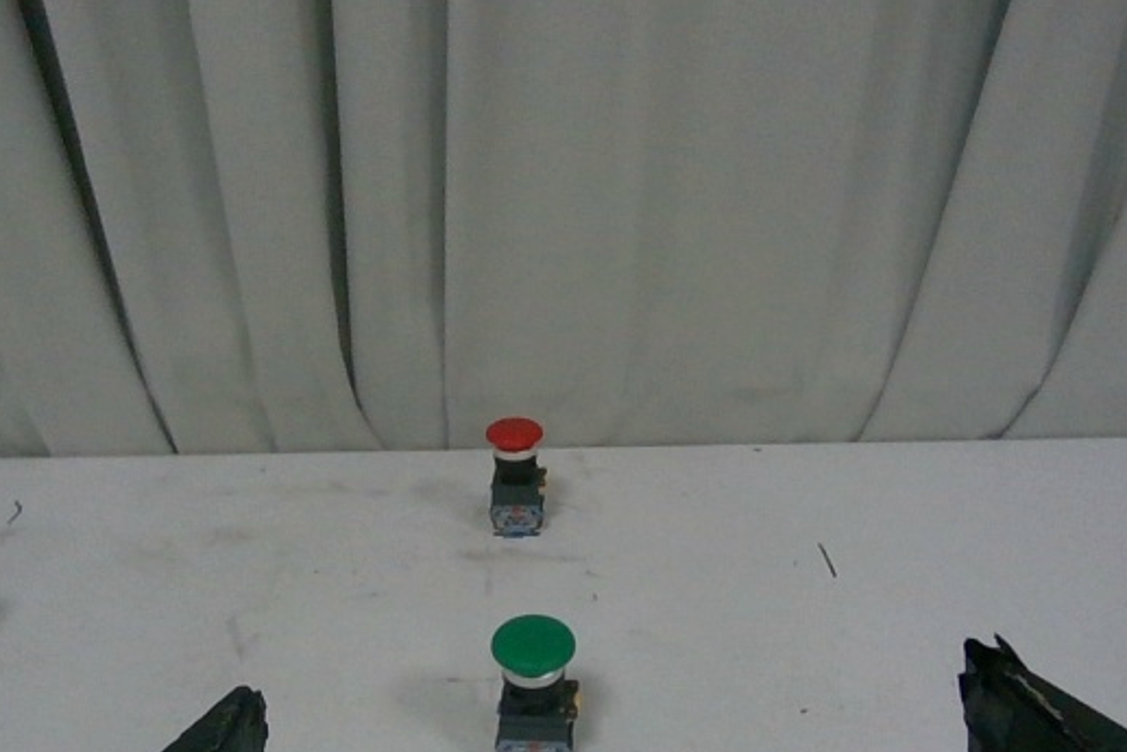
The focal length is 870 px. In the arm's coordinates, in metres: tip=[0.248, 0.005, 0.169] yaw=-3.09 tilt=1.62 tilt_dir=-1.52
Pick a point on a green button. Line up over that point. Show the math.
Green button: pixel (532, 694)
Going straight down, the gripper lands: below the image
Offset right in the image: about -0.006 m
Offset up in the image: about 0.230 m
Image right, in the arm's axes = (cos(yaw), sin(yaw)) = (cos(-3.09), sin(-3.09)) = (-0.999, -0.052)
Image up, in the arm's axes = (-sin(yaw), cos(yaw)) = (0.052, -0.999)
Move = offset right * image right + offset up * image up = -0.006 * (-0.999, -0.052) + 0.230 * (0.052, -0.999) = (0.018, -0.229) m
Goal = tip + move = (0.248, 0.005) + (0.018, -0.229) = (0.266, -0.224) m
Distance to move = sqrt(0.018^2 + (-0.229)^2) = 0.230 m
Lined up already (within 0.02 m)? 0.230 >= 0.02, so no
